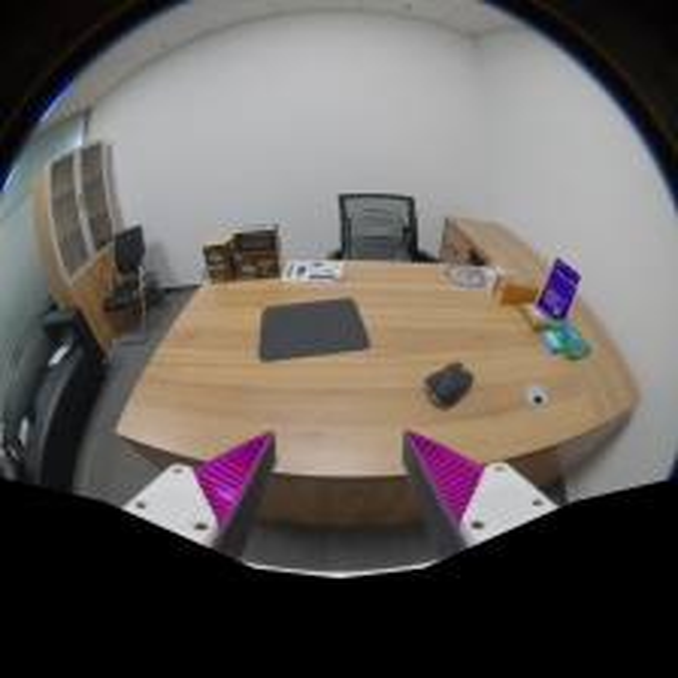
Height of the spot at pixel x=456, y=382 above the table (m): 0.040
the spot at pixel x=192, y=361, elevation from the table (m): 0.000
